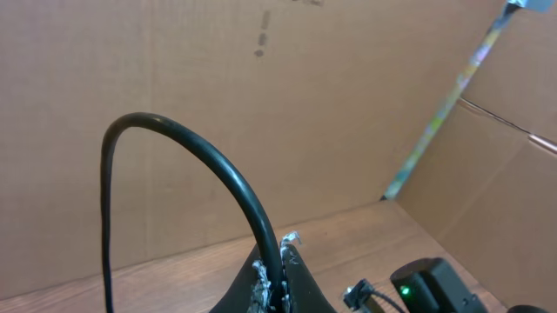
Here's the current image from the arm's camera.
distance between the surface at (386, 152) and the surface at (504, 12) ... 19.2 inches
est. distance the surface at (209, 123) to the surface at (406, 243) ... 30.6 inches
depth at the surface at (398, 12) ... 23.6 inches
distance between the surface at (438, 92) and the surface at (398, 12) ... 14.0 inches
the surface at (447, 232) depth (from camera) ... 37.7 inches
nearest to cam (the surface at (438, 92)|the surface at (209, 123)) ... the surface at (209, 123)
